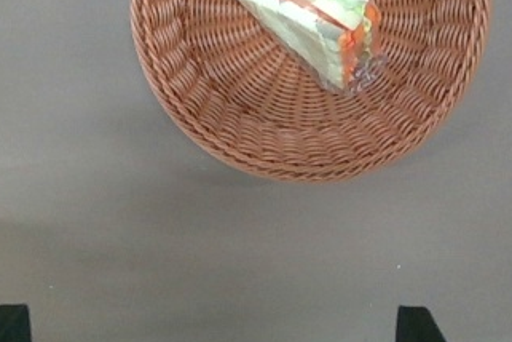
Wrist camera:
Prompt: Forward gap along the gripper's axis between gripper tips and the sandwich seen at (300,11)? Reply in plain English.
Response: Looks like 302 millimeters.

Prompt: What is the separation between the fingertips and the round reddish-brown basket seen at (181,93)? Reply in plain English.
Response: Approximately 376 millimeters.

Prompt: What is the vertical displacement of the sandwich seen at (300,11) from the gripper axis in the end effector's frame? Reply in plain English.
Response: Just 79 millimeters up.

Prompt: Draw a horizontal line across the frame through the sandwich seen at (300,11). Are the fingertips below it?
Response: Yes.

